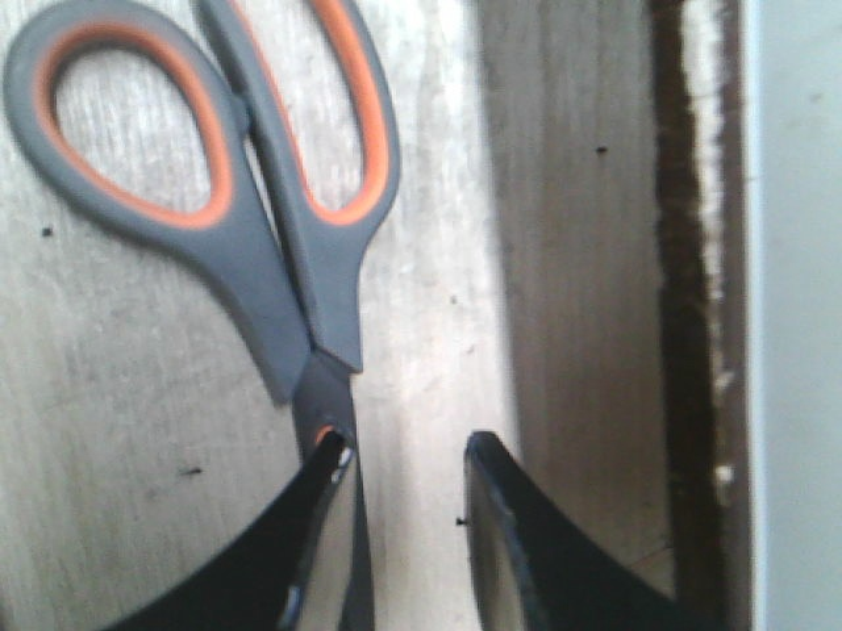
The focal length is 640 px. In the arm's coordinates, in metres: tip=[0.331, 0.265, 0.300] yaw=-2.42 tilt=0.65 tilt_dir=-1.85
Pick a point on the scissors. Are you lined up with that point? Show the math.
Scissors: at (284, 285)
Spot straight below the gripper: (311, 425)
Error right in the image ≈ -0.006 m
Error up in the image ≈ 0.035 m
Image right, in the arm's axes = (cos(yaw), sin(yaw)) = (cos(-2.42), sin(-2.42)) = (-0.751, -0.661)
Image up, in the arm's axes = (-sin(yaw), cos(yaw)) = (0.661, -0.751)
Move = error right · image right + error up · image up = -0.006 · (-0.751, -0.661) + 0.035 · (0.661, -0.751) = (0.028, -0.022) m
New position = tip + move = (0.331, 0.265) + (0.028, -0.022) = (0.359, 0.243) m
Distance to move = √(0.028² + (-0.022)²) = 0.036 m
Lined up (within 0.02 m)? 0.036 ≥ 0.02, so no
